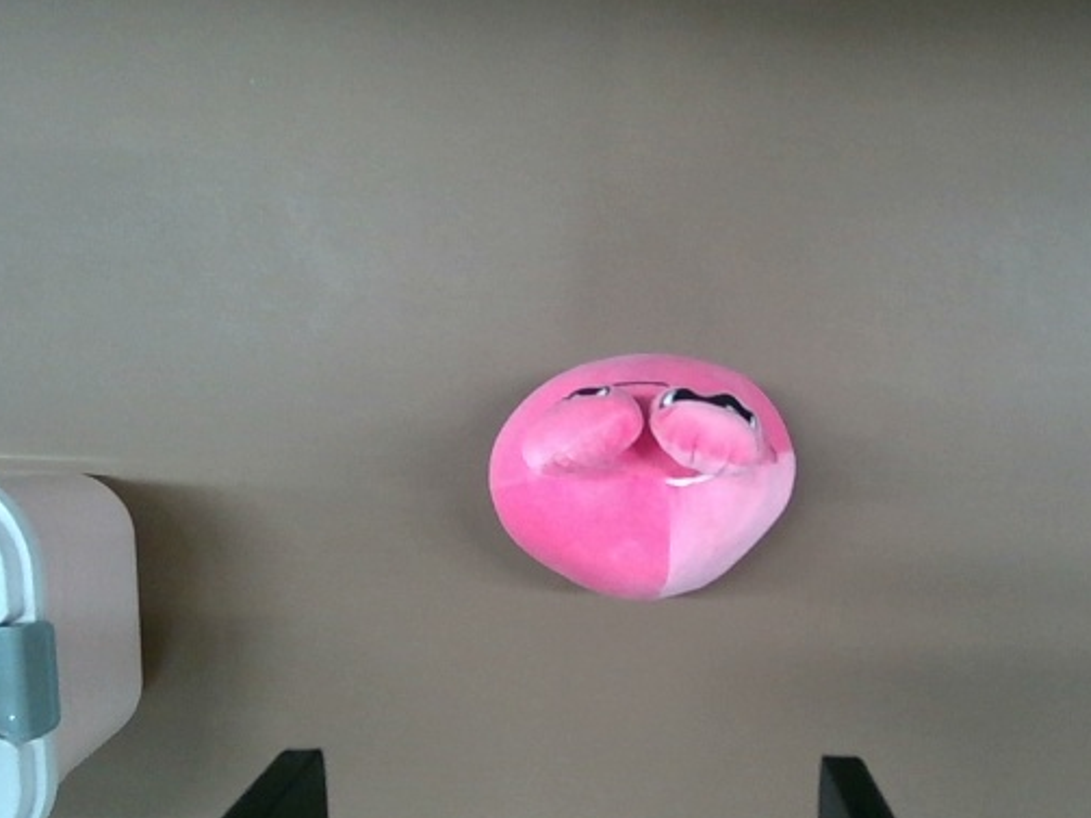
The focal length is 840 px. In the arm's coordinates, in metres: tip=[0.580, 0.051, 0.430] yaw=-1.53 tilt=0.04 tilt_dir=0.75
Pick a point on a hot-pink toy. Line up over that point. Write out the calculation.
Hot-pink toy: at (643, 467)
Spot straight below the gripper: (624, 537)
Error right in the image ~ 0.010 m
Error up in the image ~ 0.039 m
Image right, in the arm's axes = (cos(yaw), sin(yaw)) = (cos(-1.53), sin(-1.53)) = (0.041, -0.999)
Image up, in the arm's axes = (-sin(yaw), cos(yaw)) = (0.999, 0.041)
Move = error right * image right + error up * image up = 0.010 * (0.041, -0.999) + 0.039 * (0.999, 0.041) = (0.039, -0.008) m
Goal = tip + move = (0.580, 0.051) + (0.039, -0.008) = (0.619, 0.043) m
Length of the move = sqrt(0.039**2 + (-0.008)**2) = 0.040 m
Already lined up (within 0.02 m)? 0.040 >= 0.02, so no
